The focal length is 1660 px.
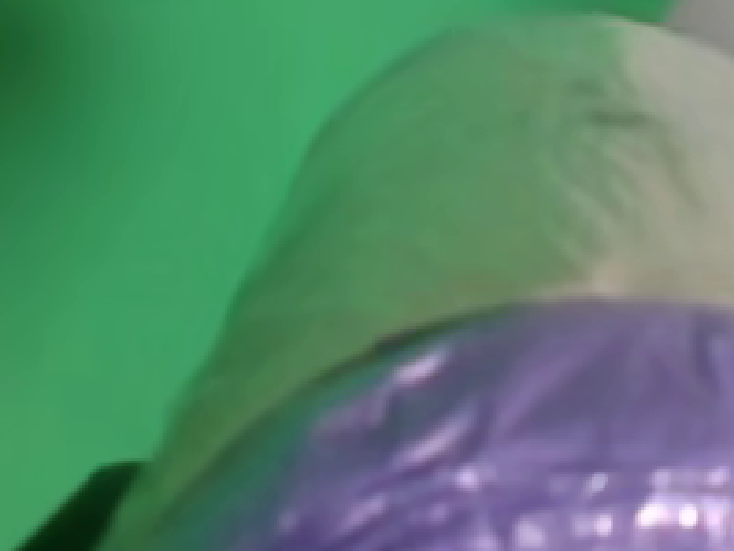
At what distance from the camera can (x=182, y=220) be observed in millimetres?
450

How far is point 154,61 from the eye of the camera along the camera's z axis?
1.422 ft

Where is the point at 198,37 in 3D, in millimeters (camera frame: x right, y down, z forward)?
(-45, -64, 447)

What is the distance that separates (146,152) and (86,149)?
2.3 centimetres

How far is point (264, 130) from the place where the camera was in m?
0.48

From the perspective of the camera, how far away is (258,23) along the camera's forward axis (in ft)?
1.54

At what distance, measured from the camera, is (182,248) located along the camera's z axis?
0.45 meters

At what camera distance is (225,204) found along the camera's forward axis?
465mm

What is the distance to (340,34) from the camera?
1.651 feet

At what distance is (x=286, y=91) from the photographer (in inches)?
19.00

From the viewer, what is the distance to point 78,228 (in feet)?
1.36

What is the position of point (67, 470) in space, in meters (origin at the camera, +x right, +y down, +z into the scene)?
(-0.073, 0.047, 0.420)

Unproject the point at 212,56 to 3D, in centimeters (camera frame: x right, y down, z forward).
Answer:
(-4.2, -6.0, 45.4)
